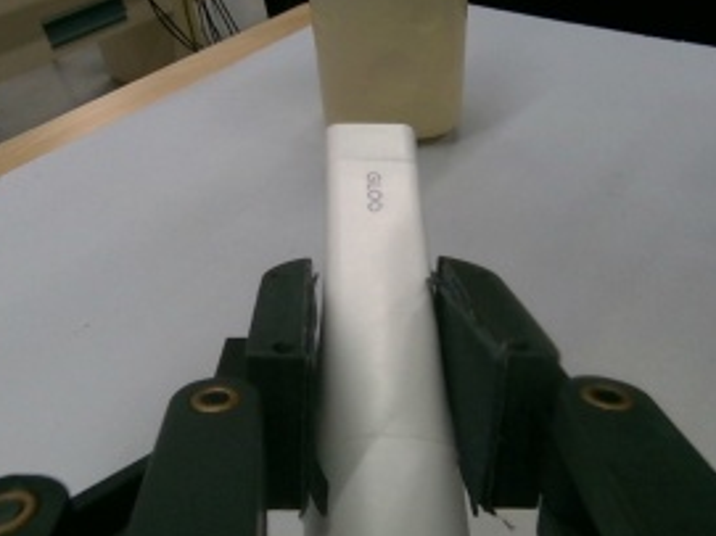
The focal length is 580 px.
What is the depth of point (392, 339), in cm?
8.5
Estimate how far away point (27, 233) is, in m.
0.33
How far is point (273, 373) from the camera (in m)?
0.07
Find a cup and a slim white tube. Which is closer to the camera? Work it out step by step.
Cup: pixel (392, 38), depth ~ 29.9 cm
Slim white tube: pixel (379, 286), depth ~ 8.9 cm
Compare the depths: 8.9 < 29.9
Answer: slim white tube
